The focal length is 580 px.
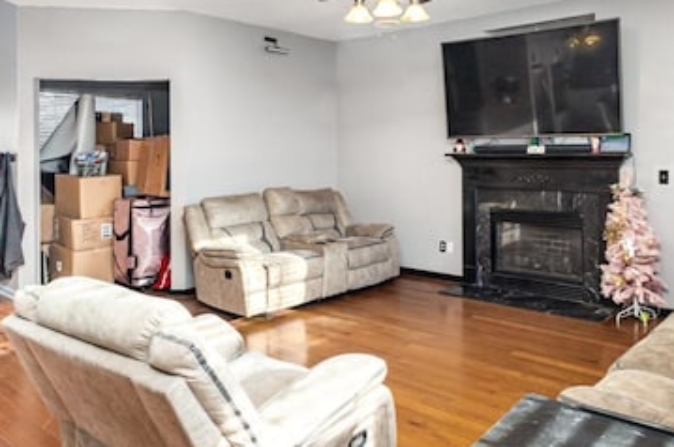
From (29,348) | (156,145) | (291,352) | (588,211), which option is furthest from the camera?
(156,145)

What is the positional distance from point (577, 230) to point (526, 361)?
189 cm

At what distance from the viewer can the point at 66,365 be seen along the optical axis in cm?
183

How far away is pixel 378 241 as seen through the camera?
241 inches

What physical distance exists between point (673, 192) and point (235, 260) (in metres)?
3.70

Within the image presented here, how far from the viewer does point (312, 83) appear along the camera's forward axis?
6845mm

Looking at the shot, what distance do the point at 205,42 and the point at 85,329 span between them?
4505 mm

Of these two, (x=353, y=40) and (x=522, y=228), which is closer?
(x=522, y=228)

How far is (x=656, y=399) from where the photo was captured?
2126 mm

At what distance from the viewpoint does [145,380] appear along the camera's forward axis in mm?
1571

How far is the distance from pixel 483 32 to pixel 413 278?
2713mm

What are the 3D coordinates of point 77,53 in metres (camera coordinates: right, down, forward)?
(-2.46, -1.63, 5.51)

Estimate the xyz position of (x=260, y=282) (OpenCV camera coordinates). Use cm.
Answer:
(-64, 48, 502)

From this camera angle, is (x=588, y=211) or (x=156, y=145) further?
(x=156, y=145)

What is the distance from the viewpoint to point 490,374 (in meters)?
3.65

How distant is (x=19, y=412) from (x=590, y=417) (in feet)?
9.71

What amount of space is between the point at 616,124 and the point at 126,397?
446cm

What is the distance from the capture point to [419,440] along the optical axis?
286 cm

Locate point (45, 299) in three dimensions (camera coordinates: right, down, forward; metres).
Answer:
(-0.94, 0.24, 1.98)

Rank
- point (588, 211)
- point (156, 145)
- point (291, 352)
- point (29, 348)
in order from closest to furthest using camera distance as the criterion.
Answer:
point (29, 348) < point (291, 352) < point (588, 211) < point (156, 145)

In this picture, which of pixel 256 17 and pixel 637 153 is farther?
pixel 256 17

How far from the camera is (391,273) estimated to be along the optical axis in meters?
6.25

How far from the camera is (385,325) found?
4.75 metres
